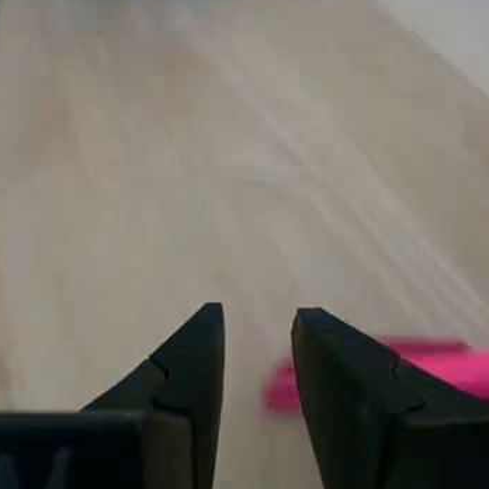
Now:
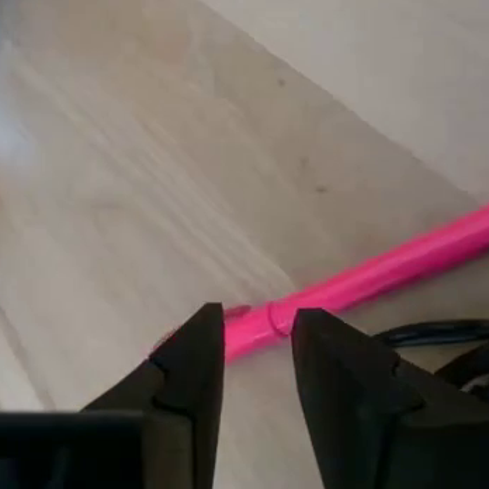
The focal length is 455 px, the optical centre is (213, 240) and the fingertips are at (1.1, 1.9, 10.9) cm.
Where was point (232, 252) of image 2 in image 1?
[438, 287]
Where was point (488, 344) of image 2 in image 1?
out of view
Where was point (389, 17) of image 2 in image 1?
out of view
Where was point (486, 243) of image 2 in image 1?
out of view
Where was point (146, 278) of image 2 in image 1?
[290, 274]
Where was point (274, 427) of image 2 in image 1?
out of view
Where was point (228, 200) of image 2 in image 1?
[450, 236]
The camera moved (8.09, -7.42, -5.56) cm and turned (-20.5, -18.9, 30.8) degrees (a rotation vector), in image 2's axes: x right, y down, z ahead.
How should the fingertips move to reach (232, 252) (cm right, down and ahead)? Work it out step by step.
In image 1: (438, 287)
Lens distortion: small
With the camera's turn undone = (438, 287) rotated by (20.5, 18.9, -30.8) degrees = (636, -106)
Parallax in x = 636 - 232 = 404 px
Pixels from centre = 636 - 213 = 423 px
Depth = (focal length * move right - pixels from centre * move ahead) / parallax = (455 * 8.09 - 423 * (-5.56)) / 404 = (3680.95 - (-2351.88)) / 404 = 6032.83 / 404 = 14.9 cm
Right of the camera = (x - centre x) * depth / focal length = (232 - 213) * 14.9 / 455 = 0.6 cm
Down from the camera = (y - centre y) * depth / focal length = (252 - 240) * 14.9 / 455 = 0.4 cm
From the fingertips = (right, down, depth) - fingertips = (0.6, 0.4, 14.9) - (1.1, 1.9, 10.9) = (-0.5, -1.5, 4.0) cm
Between the fingers? no
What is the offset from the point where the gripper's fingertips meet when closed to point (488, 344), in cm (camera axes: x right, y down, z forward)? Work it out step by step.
In image 1: out of view, so can't triangulate
Depth: about 9.1 cm
Right of the camera = (x - centre x) * depth / focal length = (488 - 213) * 9.1 / 455 = 5.5 cm
Down from the camera = (y - centre y) * depth / focal length = (344 - 240) * 9.1 / 455 = 2.1 cm
From the fingertips = (right, down, depth) - fingertips = (5.5, 2.1, 9.1) - (1.1, 1.9, 10.9) = (4.4, 0.2, -1.8) cm
Between the fingers? maybe
